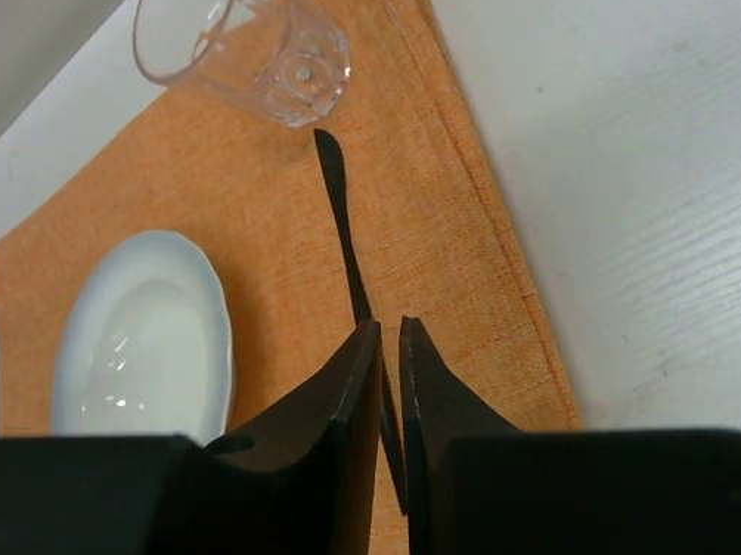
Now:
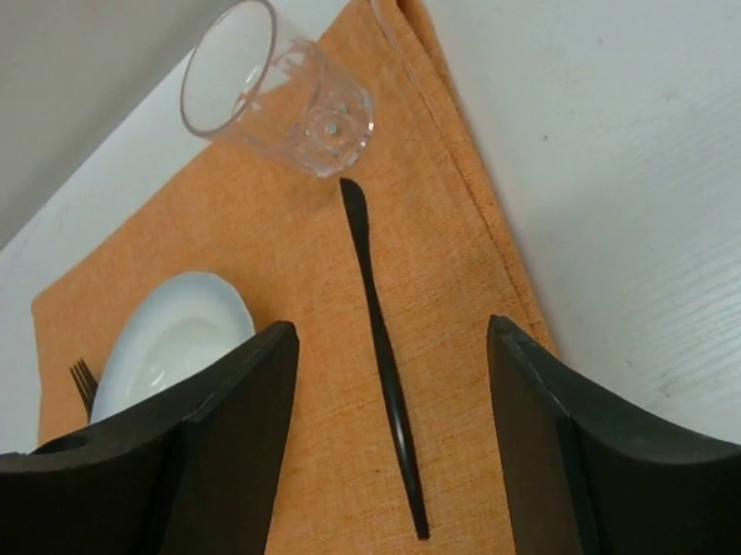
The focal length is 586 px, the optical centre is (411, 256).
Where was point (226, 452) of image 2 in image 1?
on the gripper
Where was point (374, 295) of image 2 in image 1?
[352, 259]
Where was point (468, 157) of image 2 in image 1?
[456, 110]
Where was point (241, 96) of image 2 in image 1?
[202, 36]
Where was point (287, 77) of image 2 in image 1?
[253, 14]
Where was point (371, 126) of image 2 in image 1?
[347, 71]
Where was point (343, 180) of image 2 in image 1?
[317, 132]
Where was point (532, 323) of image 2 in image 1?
[524, 296]
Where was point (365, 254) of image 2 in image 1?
[342, 214]
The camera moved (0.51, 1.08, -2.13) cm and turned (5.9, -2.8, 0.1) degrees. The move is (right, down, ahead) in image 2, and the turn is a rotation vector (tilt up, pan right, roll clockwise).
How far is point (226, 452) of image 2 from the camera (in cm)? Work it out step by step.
Match in image 1: it moves with the camera, so can't triangulate
Depth by eye ≈ 9.2 cm
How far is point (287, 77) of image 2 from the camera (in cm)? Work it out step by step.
Match in image 1: (253, 14)
Lens distortion: small
With the camera's turn undone = (253, 14) rotated by (-5.9, 2.8, -0.1) degrees = (288, 85)
Disparity in y = 85 - 77 = 8 px, too small to triangulate
Depth by eye ≈ 31.1 cm
